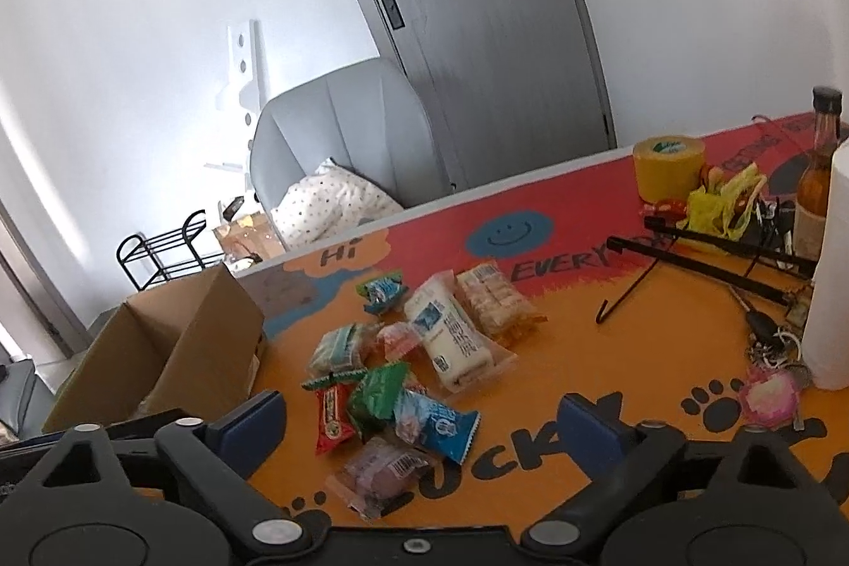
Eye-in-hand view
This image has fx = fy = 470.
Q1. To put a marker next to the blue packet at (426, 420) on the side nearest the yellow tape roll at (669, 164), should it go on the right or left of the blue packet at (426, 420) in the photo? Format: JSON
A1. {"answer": "right"}

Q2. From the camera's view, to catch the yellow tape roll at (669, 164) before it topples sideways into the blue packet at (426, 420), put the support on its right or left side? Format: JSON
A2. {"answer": "left"}

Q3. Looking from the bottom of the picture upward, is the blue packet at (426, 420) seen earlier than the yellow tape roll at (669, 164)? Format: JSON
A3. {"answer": "yes"}

